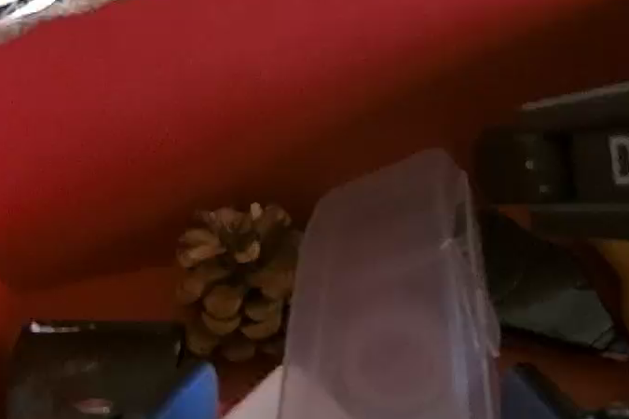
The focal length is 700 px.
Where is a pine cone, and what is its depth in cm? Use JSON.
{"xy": [239, 277], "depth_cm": 21.2}
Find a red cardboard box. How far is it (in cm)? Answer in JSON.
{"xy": [164, 138], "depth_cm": 20.1}
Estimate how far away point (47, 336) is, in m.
0.218
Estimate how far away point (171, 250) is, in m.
0.244
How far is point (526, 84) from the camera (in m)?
0.214
